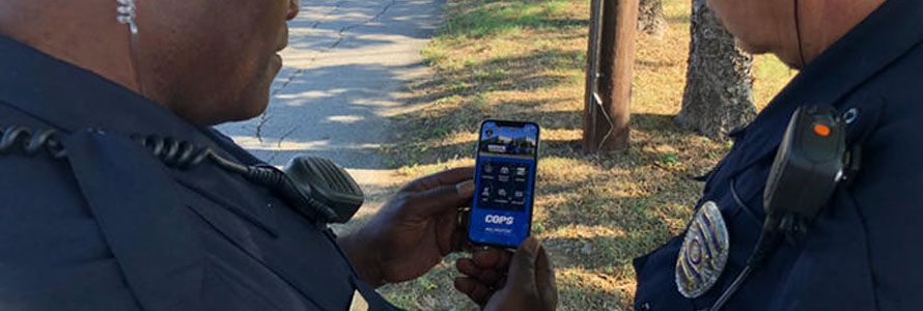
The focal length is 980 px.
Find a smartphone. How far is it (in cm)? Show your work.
Location: (504, 184)
Opposite edges: (496, 246), (511, 121)
Apparent size = √((511 − 496)² + (246 − 121)²) = 126 px
True size ≈ 13.2 cm
Depth = focal length × true size ÷ apparent size = 980 × 13.2 ÷ 126 = 102.7 cm
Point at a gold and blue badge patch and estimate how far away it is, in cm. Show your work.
Location: (702, 252)
Opposite edges: (691, 298), (714, 202)
Apparent size = √((714 − 691)² + (298 − 202)²) = 99 px
True size ≈ 8.2 cm
Depth = focal length × true size ÷ apparent size = 980 × 8.2 ÷ 99 = 81.2 cm
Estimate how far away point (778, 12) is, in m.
0.778
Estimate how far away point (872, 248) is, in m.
0.639
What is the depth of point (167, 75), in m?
0.679
